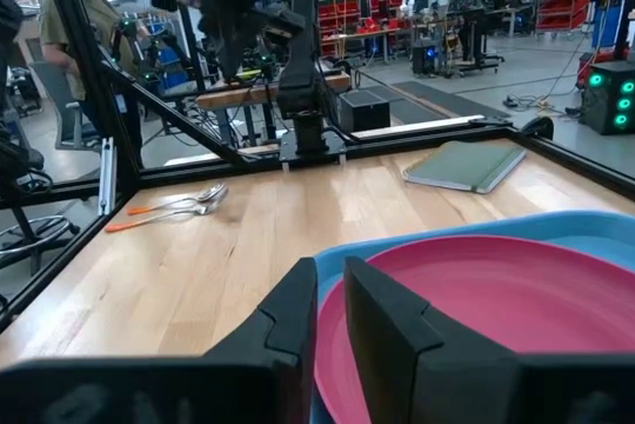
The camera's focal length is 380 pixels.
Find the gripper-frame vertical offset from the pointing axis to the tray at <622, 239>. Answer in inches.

down by 4.0 inches

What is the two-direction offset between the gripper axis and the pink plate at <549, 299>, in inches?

right by 7.7 inches and down by 4.8 inches

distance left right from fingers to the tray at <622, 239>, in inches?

right by 12.3 inches

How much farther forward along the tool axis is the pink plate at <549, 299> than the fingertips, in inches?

approx. 6.8 inches

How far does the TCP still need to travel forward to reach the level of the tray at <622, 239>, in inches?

approx. 9.8 inches

